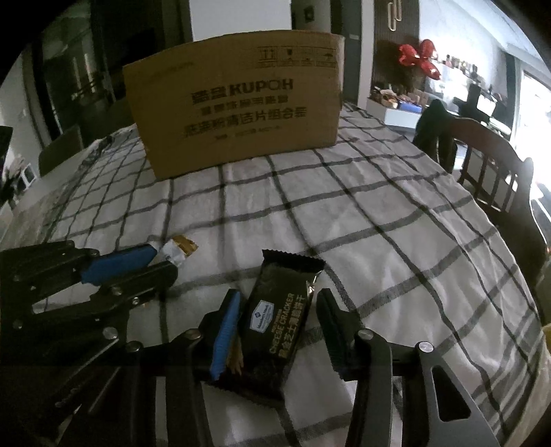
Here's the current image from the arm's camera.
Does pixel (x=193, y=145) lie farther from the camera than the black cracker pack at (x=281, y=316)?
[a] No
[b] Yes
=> [b] Yes
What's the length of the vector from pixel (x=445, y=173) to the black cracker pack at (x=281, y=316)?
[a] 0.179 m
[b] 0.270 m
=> [b] 0.270 m
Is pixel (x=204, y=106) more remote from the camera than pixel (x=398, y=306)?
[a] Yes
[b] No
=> [a] Yes
